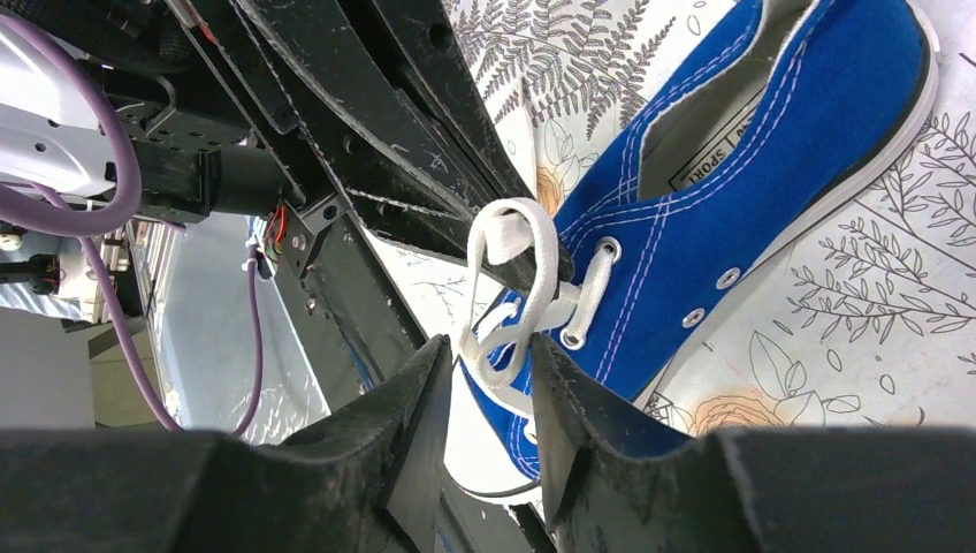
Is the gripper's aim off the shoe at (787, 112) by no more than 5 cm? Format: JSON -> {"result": false}
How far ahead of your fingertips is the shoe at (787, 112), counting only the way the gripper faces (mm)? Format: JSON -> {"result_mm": 29}
